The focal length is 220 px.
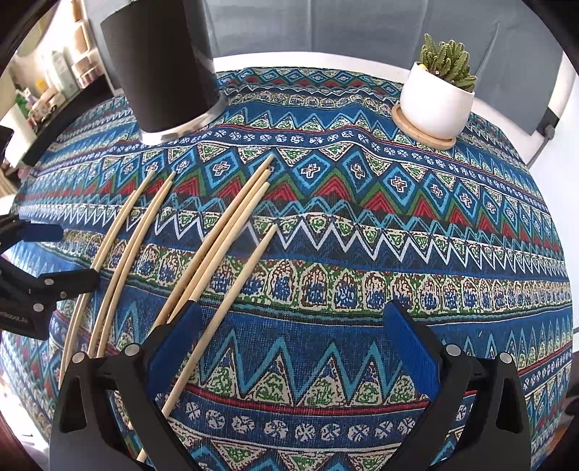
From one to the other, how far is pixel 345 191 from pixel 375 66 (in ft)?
1.21

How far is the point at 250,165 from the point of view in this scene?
16.7 cm

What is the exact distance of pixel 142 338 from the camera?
10.5 centimetres

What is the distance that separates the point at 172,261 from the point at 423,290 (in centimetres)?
15.9

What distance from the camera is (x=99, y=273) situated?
12.4 cm

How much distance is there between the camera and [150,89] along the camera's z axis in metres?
0.14

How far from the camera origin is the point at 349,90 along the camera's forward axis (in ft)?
0.76

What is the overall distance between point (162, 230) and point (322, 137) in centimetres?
15.2

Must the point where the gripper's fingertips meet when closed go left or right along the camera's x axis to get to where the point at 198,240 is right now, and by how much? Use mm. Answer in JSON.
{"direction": "left", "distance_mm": 60}

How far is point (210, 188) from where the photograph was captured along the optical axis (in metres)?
0.16

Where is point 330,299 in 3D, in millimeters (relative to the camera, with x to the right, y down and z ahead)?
(22, 31, 117)

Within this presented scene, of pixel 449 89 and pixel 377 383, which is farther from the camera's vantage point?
pixel 449 89

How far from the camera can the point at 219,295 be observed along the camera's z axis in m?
0.12

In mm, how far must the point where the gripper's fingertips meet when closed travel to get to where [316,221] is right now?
52

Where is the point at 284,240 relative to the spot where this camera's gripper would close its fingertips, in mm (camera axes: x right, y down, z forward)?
(-4, -37, 5)

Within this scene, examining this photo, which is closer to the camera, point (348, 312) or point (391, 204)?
point (348, 312)

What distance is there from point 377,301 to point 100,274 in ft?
0.64

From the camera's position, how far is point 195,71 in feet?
0.51

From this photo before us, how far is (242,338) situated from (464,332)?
13.7 cm

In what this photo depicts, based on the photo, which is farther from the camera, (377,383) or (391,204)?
(391,204)

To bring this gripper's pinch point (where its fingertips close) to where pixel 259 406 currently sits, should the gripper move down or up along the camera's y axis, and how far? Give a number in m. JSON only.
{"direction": "down", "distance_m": 0.047}

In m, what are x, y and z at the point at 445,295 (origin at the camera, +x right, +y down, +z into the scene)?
(0.100, 0.034, 0.114)

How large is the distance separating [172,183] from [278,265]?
112 mm

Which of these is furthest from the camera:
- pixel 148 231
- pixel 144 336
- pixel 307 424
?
pixel 148 231

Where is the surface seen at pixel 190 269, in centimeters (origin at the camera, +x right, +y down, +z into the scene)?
(-6.0, 1.7, 12.5)

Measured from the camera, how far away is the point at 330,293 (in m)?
0.12

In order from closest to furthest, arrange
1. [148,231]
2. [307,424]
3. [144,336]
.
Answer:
[307,424]
[144,336]
[148,231]
